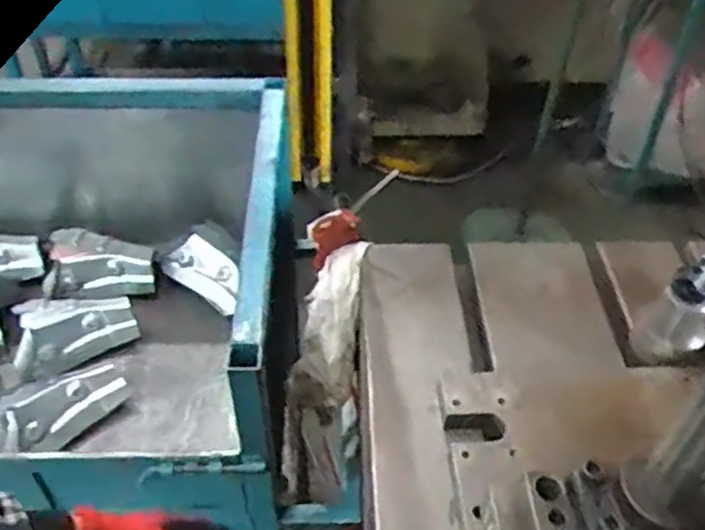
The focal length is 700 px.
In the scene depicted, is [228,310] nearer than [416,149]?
Yes

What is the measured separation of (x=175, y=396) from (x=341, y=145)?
1.599 metres

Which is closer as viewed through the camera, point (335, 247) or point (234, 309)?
point (335, 247)

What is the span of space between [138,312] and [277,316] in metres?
0.276

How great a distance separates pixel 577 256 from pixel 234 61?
1792mm

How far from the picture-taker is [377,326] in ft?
2.849

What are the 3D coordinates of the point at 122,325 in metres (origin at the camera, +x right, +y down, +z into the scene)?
(-0.417, 0.110, 1.268)

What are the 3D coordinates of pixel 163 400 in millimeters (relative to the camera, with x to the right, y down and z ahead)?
(-333, 239, 1228)

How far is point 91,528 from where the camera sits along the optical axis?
52.7 cm

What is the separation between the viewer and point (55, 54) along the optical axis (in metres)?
2.043

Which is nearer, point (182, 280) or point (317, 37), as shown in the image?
point (317, 37)

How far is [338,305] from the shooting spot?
91.5 cm

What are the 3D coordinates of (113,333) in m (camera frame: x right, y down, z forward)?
(-0.430, 0.124, 1.257)

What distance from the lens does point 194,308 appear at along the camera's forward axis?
1345 mm

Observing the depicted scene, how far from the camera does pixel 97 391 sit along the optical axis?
1191mm

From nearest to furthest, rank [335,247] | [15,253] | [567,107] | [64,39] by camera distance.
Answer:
[335,247]
[15,253]
[64,39]
[567,107]

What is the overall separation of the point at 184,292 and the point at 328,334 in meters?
0.549

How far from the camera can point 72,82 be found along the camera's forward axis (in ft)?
3.984

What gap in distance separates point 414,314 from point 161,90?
60.8cm

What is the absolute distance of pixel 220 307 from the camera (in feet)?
4.233

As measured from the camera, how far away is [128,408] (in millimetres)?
1206

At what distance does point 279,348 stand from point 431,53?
4.604ft

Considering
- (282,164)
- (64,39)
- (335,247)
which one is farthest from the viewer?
(64,39)
